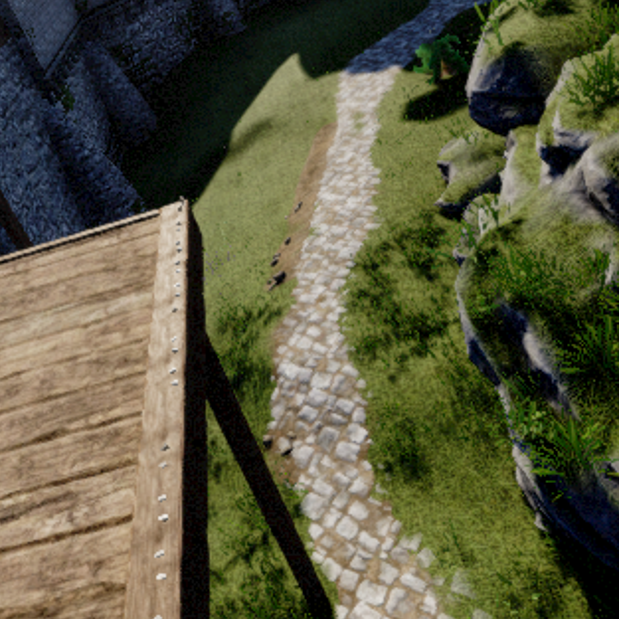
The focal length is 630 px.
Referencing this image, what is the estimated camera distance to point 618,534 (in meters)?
6.68

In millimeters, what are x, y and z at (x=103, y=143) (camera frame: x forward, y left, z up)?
(26562, 9024, 7332)

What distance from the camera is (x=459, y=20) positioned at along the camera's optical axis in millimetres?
24386

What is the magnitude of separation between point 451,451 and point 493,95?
6.15 meters

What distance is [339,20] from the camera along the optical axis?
29.2 metres

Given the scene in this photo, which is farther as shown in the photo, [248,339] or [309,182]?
[309,182]

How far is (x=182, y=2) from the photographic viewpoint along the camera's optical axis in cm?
3099

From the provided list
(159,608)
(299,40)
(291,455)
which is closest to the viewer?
(159,608)

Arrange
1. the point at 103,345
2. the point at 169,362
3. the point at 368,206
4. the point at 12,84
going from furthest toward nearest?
the point at 12,84 → the point at 368,206 → the point at 103,345 → the point at 169,362

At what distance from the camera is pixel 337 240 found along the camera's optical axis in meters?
15.5

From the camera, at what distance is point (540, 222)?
8514mm

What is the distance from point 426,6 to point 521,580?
25.2 m

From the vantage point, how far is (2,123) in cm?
1724

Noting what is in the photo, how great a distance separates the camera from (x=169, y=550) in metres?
3.64

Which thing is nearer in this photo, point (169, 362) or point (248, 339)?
point (169, 362)

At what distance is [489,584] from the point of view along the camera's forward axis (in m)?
8.89

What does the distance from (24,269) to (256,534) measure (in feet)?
20.7

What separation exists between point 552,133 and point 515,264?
2071 millimetres

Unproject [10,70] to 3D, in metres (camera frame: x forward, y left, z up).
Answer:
(18.71, 9.43, 7.58)

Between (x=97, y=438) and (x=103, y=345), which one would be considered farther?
(x=103, y=345)

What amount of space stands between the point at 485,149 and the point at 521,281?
835 cm

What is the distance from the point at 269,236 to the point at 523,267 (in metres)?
11.1

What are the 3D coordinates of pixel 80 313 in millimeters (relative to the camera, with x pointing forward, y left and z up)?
(5676, 2097, -17)
